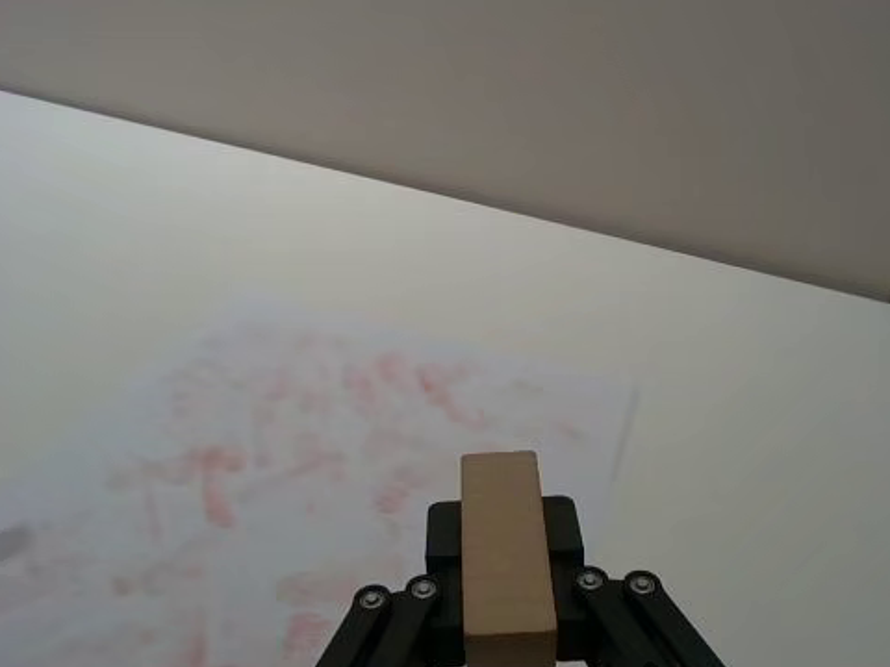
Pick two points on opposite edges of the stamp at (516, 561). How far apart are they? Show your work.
Actual size ≈ 1.7 cm
Edge pixels: (463, 563), (550, 561)
Size in pixels = √((550 - 463)² + (563 - 561)²) = 87 px
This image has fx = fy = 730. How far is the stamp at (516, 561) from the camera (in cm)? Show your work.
Depth = focal length × actual size / size in pixels = 730 × 1.7 / 87 = 14.3 cm
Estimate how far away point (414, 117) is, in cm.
47.9
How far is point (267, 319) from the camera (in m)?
0.36
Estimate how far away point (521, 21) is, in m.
0.42
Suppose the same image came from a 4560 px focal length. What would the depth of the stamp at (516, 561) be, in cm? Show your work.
Depth = focal length × actual size / size in pixels = 4560 × 1.7 / 87 = 89.1 cm
